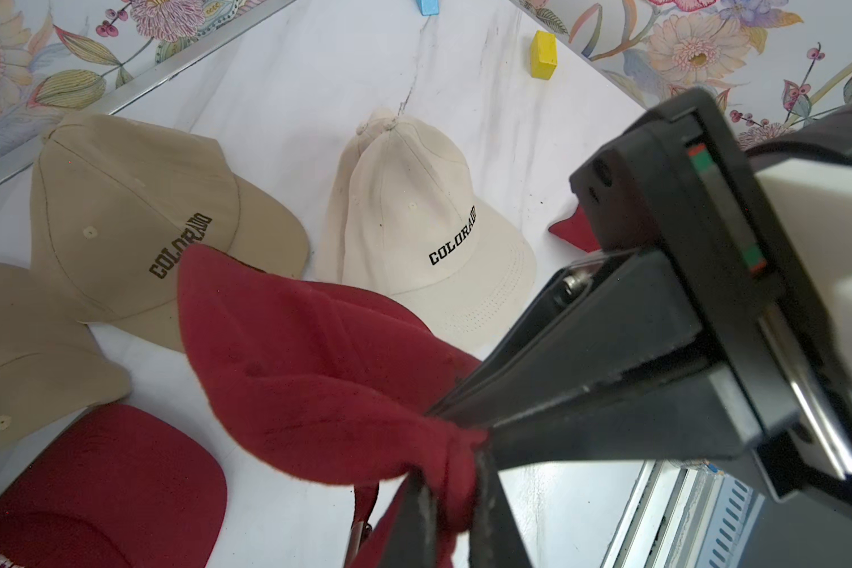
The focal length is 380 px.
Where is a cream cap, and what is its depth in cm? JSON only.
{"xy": [419, 220], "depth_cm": 36.7}
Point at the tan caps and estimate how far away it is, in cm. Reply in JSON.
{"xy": [136, 220], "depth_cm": 31.6}
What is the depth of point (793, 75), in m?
0.540
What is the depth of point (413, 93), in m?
0.532
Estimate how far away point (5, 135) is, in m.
0.401
